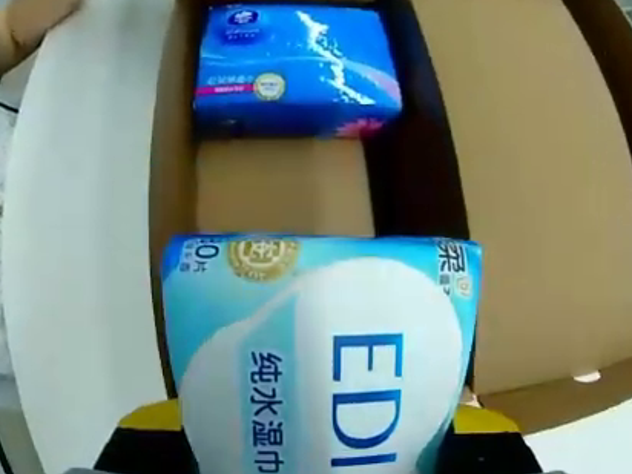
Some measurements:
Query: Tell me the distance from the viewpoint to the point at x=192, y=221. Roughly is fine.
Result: ~21 centimeters.
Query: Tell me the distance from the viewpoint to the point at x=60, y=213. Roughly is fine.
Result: ~21 centimeters.
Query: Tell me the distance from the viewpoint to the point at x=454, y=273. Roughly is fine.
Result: ~8 centimeters.
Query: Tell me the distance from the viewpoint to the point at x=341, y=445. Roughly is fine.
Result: ~7 centimeters.
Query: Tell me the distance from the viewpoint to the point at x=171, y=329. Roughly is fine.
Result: ~8 centimeters.
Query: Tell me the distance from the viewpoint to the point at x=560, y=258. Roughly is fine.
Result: ~14 centimeters.
